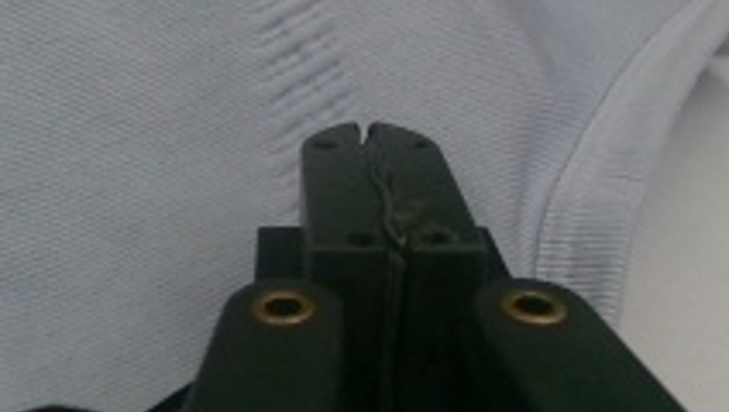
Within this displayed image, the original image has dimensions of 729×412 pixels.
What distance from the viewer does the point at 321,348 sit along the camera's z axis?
6.6cm

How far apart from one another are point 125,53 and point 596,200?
0.081 metres

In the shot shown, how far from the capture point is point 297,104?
0.402ft

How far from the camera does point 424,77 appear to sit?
0.134 meters

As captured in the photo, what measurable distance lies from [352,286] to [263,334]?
1.4 cm

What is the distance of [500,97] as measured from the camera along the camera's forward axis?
0.461 ft

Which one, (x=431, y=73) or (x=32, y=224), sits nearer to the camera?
(x=32, y=224)

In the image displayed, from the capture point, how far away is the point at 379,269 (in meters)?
0.079

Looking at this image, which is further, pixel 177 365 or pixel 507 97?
pixel 507 97

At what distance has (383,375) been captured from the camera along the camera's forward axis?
0.267 ft

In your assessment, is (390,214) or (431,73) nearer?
(390,214)

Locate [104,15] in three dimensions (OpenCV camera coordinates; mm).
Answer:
(-41, -30, 114)

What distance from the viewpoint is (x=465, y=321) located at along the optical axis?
74mm

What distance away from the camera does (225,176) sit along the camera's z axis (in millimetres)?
114

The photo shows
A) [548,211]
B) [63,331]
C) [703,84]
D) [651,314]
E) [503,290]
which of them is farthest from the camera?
[703,84]

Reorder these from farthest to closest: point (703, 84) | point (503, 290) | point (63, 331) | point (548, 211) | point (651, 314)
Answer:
point (703, 84)
point (651, 314)
point (548, 211)
point (63, 331)
point (503, 290)

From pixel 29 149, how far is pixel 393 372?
2.39 inches

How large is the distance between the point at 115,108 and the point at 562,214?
7.6 cm

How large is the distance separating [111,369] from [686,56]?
0.121m

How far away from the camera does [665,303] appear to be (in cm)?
19.0

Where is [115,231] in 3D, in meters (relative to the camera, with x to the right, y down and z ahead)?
(-0.035, 0.004, 0.104)

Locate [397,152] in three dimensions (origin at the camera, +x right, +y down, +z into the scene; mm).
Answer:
(4, -7, 98)
